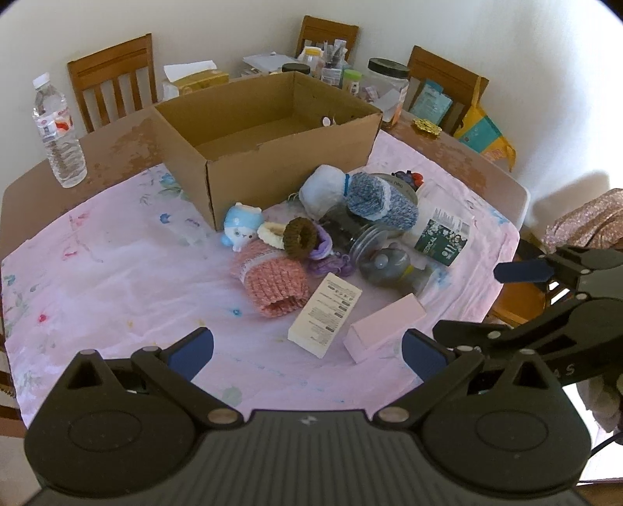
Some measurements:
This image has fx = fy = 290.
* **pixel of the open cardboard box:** (269,129)
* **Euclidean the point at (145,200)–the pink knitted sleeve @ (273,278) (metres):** 0.250
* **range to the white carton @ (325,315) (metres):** 0.273
